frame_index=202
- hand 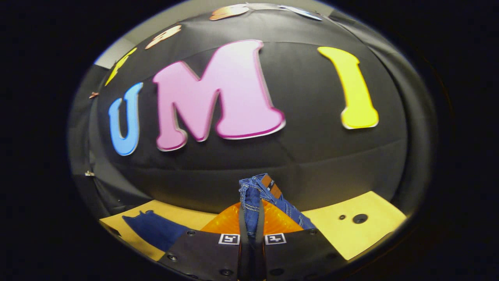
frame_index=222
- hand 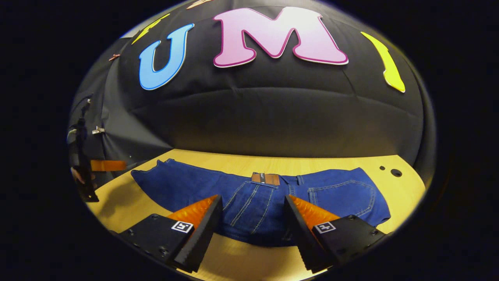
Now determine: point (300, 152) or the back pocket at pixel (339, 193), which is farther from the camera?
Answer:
Looks like point (300, 152).
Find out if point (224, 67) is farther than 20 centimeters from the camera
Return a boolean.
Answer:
true
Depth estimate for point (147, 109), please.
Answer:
Depth: 43.4 centimeters.
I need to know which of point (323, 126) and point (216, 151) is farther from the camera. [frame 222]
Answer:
Point (216, 151) sits farther back.
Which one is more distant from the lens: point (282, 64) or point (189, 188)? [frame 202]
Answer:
Point (189, 188) lies farther out.
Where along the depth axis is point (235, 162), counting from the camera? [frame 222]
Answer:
Somewhere near 42.3 centimeters.
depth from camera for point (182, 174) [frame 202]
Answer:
About 28.9 centimeters from the camera.
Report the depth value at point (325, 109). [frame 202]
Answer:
The camera is 21.3 centimeters from point (325, 109).
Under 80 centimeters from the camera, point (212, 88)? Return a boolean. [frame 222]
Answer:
true
